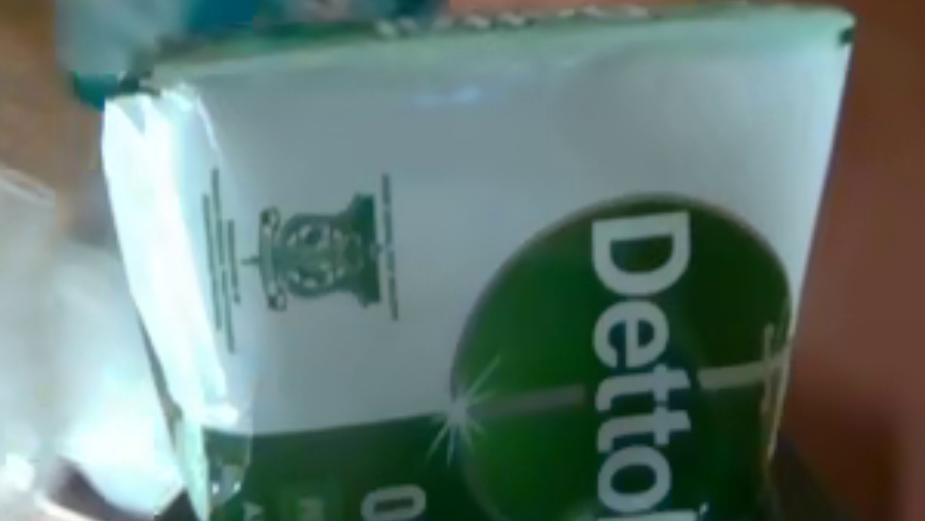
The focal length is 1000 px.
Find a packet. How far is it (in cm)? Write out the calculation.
Location: (467, 211)
Opposite edges: (152, 343), (787, 343)
Size in the image = 787 - 152 = 635 px
True size ≈ 4.3 cm
Distance from the camera = focal length × true size / size in the image = 1000 × 4.3 / 635 = 6.8 cm
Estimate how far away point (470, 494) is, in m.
0.067
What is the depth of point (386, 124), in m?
0.060
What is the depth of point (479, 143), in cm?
6.1
